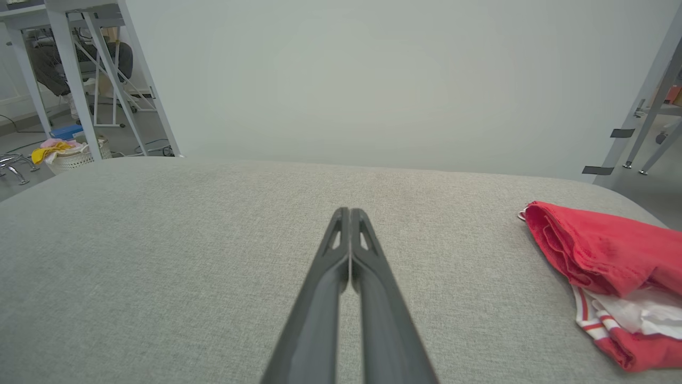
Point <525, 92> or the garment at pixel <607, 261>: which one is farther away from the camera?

Point <525, 92>

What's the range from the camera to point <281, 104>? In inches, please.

27.0 in

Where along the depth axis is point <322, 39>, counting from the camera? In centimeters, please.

58.0 cm

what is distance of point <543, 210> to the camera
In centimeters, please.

27.1 cm

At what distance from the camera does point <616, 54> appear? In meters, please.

0.469 m

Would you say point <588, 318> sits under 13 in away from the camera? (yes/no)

Yes

